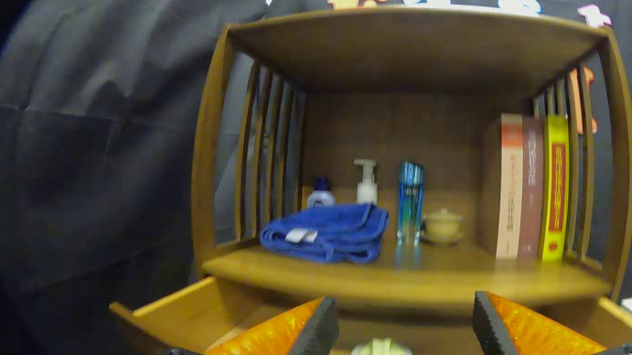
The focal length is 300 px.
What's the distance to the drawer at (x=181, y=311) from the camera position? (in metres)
Close to 0.331 m.
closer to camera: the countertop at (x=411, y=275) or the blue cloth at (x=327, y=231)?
The countertop, it seems.
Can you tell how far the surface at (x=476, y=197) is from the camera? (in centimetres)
Estimated at 61.6 cm.
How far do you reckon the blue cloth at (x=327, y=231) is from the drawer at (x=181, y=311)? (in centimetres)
The distance is about 27.2 cm.
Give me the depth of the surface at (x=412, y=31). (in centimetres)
Somewhere near 38.2 cm.
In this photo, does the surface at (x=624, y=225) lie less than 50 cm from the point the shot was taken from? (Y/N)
Y.
